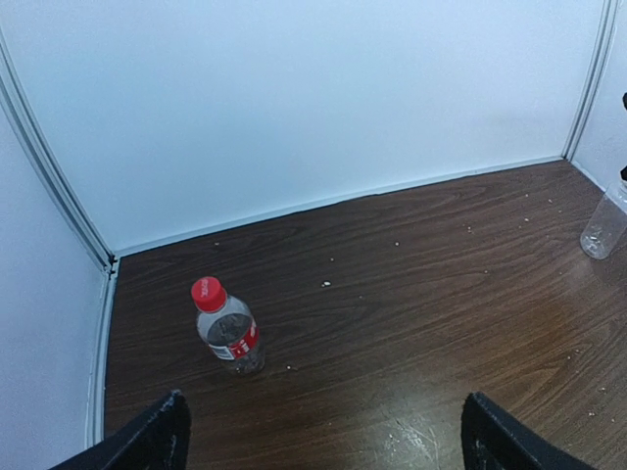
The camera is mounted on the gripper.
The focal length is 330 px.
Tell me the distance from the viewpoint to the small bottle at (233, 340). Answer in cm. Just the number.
32.4
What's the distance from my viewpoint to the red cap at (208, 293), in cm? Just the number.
29.2
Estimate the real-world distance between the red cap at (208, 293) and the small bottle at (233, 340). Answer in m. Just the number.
0.064
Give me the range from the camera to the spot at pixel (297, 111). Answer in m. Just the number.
0.503
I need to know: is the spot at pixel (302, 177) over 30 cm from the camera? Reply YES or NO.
YES
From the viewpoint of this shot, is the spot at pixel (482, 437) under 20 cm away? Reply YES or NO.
YES
